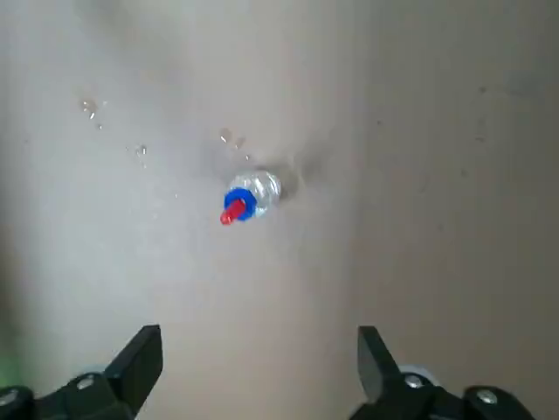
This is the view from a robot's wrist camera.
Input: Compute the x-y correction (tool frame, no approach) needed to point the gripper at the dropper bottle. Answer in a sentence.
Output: The offset is 27 millimeters to the left and 44 millimeters up.
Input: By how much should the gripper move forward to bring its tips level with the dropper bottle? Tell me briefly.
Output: About 212 millimeters, forward only.
